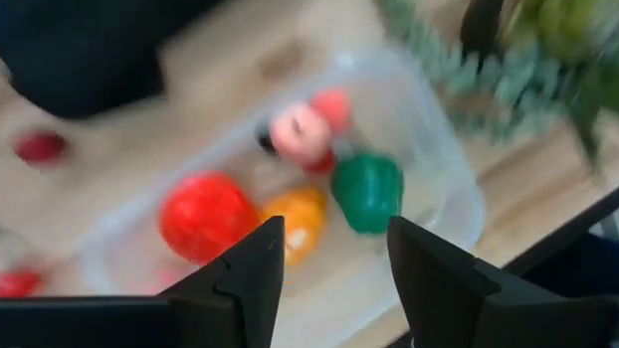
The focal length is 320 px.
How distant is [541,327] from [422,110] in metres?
0.204

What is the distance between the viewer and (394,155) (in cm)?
23.7

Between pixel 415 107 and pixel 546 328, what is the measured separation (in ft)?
0.666

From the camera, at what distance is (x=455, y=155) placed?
9.66 inches

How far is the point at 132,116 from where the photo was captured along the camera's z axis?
20.0cm

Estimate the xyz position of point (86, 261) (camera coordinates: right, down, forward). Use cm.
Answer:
(-14.9, 5.9, 21.4)

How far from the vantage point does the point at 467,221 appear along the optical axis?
10.43 inches

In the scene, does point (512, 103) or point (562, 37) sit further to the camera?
point (512, 103)

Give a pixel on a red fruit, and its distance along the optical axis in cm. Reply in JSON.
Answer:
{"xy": [203, 214], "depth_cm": 17.3}

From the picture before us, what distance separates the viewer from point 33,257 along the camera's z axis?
207 millimetres

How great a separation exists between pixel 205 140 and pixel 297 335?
173mm

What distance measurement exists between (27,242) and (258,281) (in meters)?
0.216

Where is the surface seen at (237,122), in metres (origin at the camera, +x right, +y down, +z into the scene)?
(-0.047, -0.034, 0.212)

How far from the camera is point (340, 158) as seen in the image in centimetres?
23.0

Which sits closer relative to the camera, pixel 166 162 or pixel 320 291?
pixel 166 162

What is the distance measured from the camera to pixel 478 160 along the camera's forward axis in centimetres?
25.2

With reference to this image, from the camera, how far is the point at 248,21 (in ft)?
0.648

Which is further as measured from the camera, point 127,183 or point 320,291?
point 320,291
